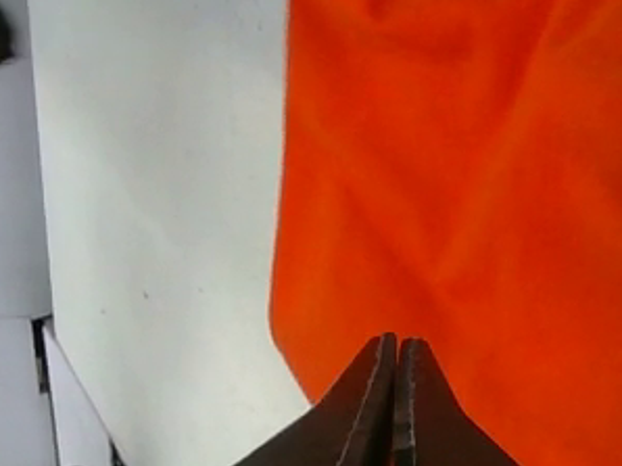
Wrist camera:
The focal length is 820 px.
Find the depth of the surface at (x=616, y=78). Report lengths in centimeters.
17.2
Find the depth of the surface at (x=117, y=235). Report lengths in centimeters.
62.1
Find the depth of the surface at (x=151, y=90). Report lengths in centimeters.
50.4
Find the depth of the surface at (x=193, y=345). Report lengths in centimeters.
52.7
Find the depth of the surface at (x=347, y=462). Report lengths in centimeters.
8.7
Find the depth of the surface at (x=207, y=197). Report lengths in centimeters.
46.1
